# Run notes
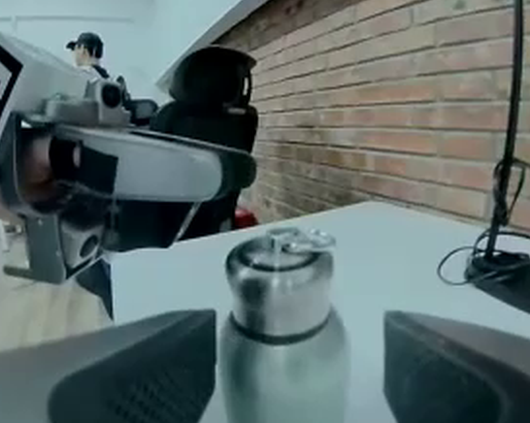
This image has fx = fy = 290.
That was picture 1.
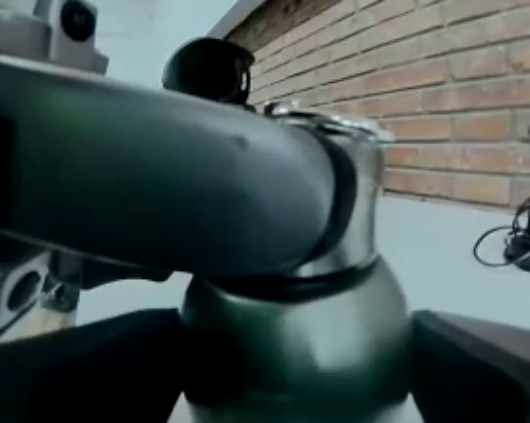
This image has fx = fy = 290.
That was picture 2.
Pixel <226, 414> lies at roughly 0.093 m from the camera.
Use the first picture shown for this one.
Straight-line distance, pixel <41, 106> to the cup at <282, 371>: 0.195 m.
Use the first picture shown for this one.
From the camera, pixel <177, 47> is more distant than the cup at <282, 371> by 1.691 m.
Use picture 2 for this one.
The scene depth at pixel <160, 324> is 0.099 m.
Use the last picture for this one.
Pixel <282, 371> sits 0.080 m from the camera.
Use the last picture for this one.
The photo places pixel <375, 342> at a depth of 0.083 m.
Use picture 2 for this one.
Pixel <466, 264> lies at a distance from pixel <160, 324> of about 0.304 m.
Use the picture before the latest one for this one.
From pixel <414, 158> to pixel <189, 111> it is 0.561 m.
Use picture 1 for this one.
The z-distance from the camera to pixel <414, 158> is 0.609 m.
